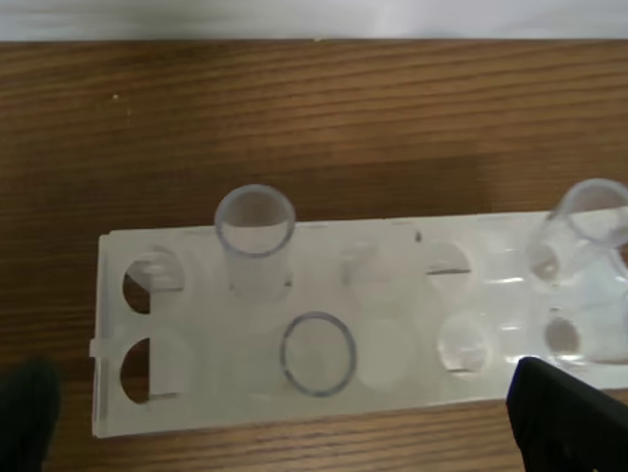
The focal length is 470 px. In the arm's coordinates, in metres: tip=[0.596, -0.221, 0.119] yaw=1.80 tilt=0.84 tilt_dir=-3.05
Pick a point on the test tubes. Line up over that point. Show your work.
Test tubes: pixel (318, 353)
Spot straight below the gripper: (268, 387)
Offset right in the picture ≈ 0.013 m
Offset up in the picture ≈ 0.009 m
Picture right, in the arm's axes = (cos(yaw), sin(yaw)) = (cos(1.80), sin(1.80)) = (-0.227, 0.974)
Picture up, in the arm's axes = (-sin(yaw), cos(yaw)) = (-0.974, -0.227)
Move = offset right * picture right + offset up * picture up = 0.013 * (-0.227, 0.974) + 0.009 * (-0.974, -0.227) = (-0.012, 0.011) m
Target = tip + move = (0.596, -0.221) + (-0.012, 0.011) = (0.584, -0.210) m
Length of the move = sqrt((-0.012)^2 + 0.011^2) = 0.016 m
Lined up before moving (within 0.02 m)? 0.016 < 0.02, so yes
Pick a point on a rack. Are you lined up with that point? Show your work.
Rack: pixel (405, 312)
Spot straight below the gripper: (268, 387)
Offset right in the picture ≈ 0.039 m
Offset up in the picture ≈ 0.023 m
Picture right, in the arm's axes = (cos(yaw), sin(yaw)) = (cos(1.80), sin(1.80)) = (-0.227, 0.974)
Picture up, in the arm's axes = (-sin(yaw), cos(yaw)) = (-0.974, -0.227)
Move = offset right * picture right + offset up * picture up = 0.039 * (-0.227, 0.974) + 0.023 * (-0.974, -0.227) = (-0.031, 0.033) m
Target = tip + move = (0.596, -0.221) + (-0.031, 0.033) = (0.565, -0.188) m
Length of the move = sqrt((-0.031)^2 + 0.033^2) = 0.045 m
Lined up (within 0.02 m)? 0.045 >= 0.02, so no
